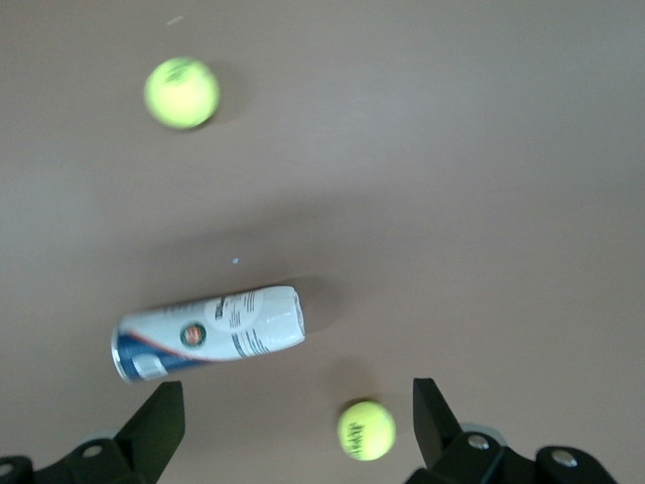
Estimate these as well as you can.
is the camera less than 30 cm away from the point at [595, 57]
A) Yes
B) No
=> B)
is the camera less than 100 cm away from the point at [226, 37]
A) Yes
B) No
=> A)
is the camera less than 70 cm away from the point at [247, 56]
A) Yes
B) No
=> A)
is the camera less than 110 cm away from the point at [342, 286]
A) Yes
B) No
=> A)
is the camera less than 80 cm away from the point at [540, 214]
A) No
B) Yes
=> B)
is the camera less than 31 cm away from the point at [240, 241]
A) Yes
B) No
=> B)
